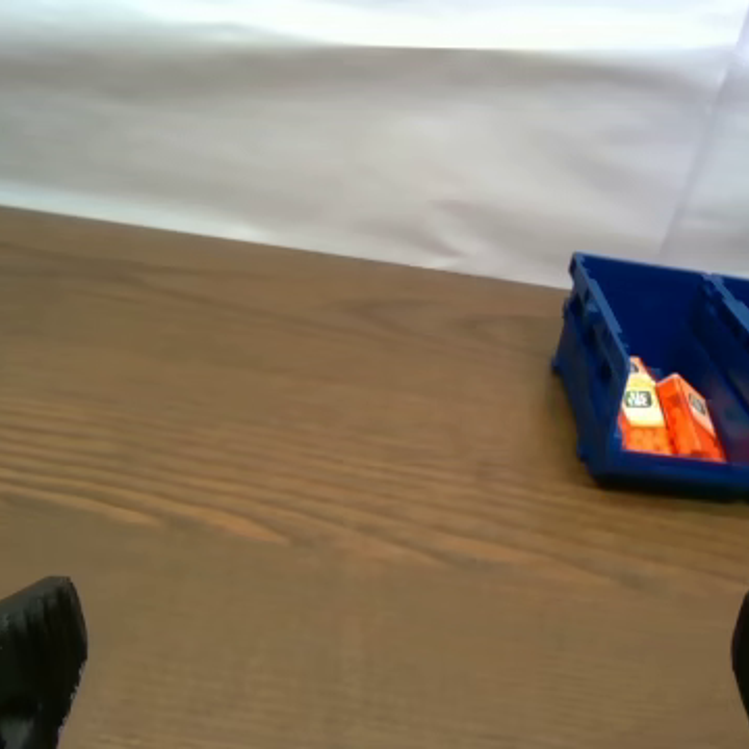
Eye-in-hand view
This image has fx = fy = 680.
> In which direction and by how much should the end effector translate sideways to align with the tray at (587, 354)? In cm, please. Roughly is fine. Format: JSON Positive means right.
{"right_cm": 10}
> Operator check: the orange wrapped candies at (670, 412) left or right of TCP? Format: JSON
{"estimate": "right"}
